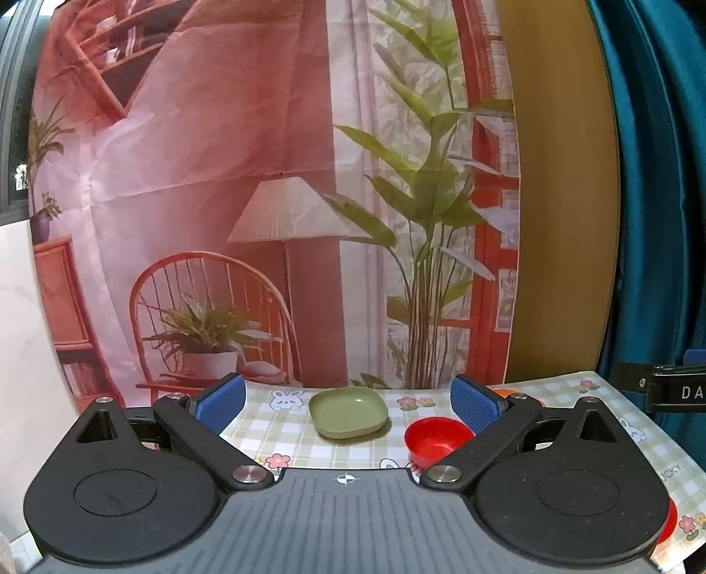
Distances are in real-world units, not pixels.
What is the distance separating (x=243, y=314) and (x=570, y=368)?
781mm

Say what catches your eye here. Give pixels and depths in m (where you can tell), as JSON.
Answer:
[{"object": "red bowl", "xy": [435, 439], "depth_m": 0.499}, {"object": "green square plate", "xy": [349, 413], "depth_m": 0.599}, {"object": "orange plate", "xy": [508, 392]}]

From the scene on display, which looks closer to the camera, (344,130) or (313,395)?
(344,130)

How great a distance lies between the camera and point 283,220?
0.579 meters

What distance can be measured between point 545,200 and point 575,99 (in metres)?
0.251

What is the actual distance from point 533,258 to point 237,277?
600mm

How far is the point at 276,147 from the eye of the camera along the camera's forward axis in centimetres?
53.1

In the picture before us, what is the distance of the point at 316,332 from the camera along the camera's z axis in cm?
68.5

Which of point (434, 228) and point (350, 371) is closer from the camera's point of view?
point (434, 228)

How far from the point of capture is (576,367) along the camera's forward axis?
675mm

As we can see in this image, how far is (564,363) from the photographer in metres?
0.673

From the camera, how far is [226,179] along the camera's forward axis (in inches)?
21.44

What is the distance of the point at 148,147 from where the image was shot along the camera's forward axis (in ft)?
1.674

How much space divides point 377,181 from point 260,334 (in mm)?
390

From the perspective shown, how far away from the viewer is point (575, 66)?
0.448 metres

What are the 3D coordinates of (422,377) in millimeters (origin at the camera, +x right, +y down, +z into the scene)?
(168, 174, 723)

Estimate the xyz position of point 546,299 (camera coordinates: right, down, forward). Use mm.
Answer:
(425, -2, 621)
